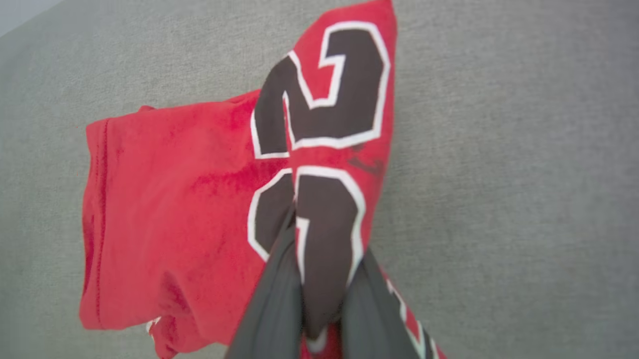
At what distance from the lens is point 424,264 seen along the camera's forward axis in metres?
0.14

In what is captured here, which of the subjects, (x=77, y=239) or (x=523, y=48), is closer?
(x=523, y=48)

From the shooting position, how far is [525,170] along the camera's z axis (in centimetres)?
14.0

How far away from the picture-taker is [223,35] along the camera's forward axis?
0.676 feet

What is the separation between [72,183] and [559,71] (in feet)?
1.27

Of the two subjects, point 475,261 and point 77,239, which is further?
point 77,239

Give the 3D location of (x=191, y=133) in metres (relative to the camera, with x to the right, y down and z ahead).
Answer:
(-0.076, -0.028, 0.144)

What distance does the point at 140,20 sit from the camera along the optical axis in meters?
0.24

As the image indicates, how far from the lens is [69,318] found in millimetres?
199

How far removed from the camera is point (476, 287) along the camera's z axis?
13.8 cm

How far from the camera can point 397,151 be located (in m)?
0.16

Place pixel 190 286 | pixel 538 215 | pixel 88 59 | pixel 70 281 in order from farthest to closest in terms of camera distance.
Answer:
pixel 88 59 → pixel 70 281 → pixel 538 215 → pixel 190 286

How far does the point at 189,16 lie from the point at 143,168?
167 millimetres

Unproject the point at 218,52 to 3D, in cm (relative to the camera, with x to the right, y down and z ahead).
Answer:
(-8.5, -10.7, 20.2)

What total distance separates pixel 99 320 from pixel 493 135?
264 millimetres

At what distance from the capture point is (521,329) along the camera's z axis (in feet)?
0.43

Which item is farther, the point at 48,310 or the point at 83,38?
the point at 83,38

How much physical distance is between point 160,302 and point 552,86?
0.848ft

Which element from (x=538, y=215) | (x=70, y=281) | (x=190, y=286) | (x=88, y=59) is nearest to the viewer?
(x=190, y=286)

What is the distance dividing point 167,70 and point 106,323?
0.20 metres

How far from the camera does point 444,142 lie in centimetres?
15.1

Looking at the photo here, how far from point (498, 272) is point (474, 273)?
13 millimetres

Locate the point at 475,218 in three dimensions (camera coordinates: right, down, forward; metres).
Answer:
(0.091, 0.023, 0.142)
